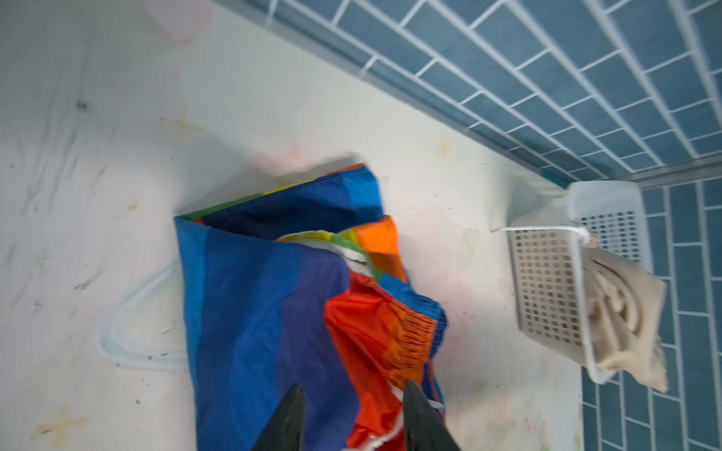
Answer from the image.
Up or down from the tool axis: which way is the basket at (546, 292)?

The gripper should go down.

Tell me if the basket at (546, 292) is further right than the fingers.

Yes

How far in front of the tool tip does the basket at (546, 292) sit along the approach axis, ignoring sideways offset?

Around 25.3 centimeters to go.

